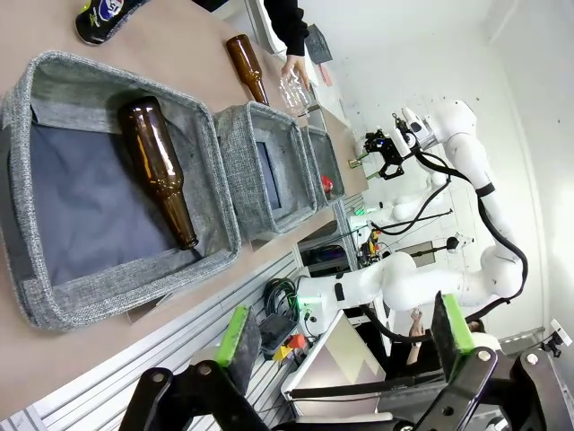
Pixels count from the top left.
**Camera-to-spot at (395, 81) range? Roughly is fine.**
315 centimeters or so.

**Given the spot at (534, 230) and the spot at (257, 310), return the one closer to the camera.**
The spot at (257, 310) is the nearer one.

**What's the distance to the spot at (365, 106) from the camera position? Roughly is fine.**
The camera is 335 centimeters from the spot at (365, 106).

